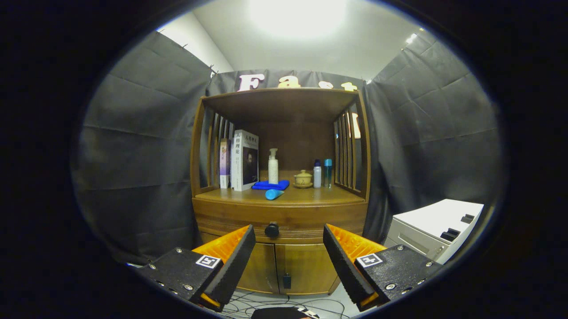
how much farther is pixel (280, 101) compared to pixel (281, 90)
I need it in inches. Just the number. 3.4
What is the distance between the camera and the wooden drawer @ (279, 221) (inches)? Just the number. 14.1
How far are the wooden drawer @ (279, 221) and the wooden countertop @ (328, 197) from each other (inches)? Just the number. 6.7
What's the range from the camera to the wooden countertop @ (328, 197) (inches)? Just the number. 16.6
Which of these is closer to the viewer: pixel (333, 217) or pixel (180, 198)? pixel (333, 217)
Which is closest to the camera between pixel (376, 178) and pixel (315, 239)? pixel (315, 239)
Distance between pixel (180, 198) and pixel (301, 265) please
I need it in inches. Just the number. 35.5
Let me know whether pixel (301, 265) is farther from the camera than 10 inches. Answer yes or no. yes
